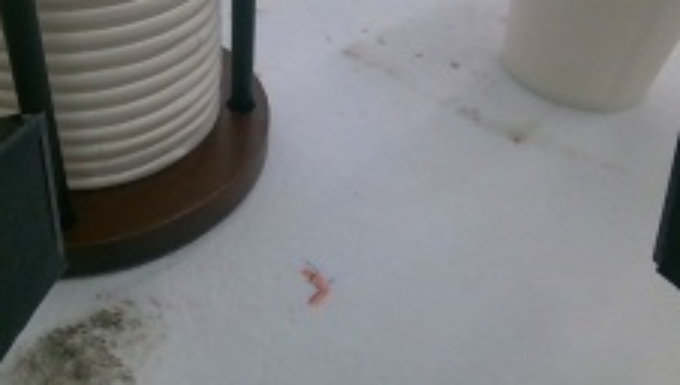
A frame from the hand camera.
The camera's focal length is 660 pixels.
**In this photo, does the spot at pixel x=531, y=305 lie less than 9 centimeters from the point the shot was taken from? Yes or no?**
no

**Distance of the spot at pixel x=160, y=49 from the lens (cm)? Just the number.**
14.6

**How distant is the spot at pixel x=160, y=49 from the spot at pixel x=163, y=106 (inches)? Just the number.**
0.6

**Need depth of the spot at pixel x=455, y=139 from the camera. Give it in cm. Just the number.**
21.1

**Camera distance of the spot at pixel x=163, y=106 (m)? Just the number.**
0.157

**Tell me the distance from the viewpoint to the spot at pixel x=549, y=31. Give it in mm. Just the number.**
218

